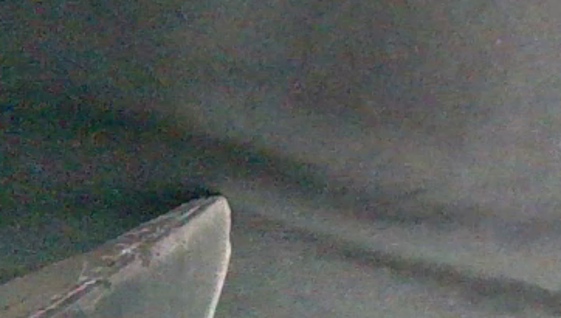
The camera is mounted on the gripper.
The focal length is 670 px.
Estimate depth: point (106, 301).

roughly 10.2 cm

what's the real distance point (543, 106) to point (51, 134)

roughly 12.2 cm

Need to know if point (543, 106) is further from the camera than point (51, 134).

yes

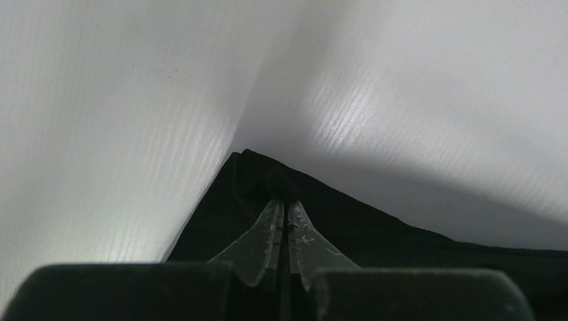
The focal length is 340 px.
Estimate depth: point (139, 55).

roughly 19.1 cm

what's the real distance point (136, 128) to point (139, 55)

roughly 4.3 cm

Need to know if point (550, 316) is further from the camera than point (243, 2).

yes

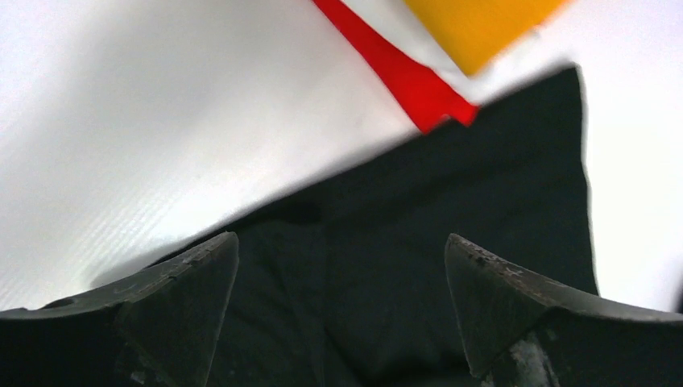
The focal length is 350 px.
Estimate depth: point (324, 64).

roughly 20.5 cm

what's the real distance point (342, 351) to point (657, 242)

roughly 31.4 cm

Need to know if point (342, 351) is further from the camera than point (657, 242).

no

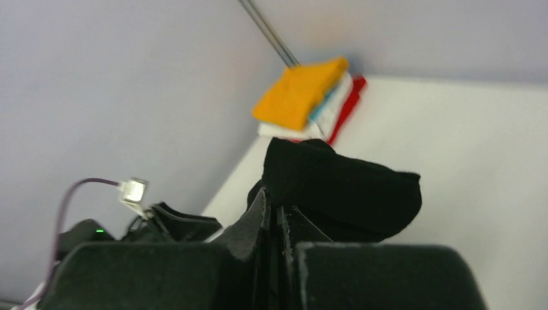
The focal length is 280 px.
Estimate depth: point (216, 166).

roughly 94.2 cm

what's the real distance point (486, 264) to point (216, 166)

roughly 75.4 cm

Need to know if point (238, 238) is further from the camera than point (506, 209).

no

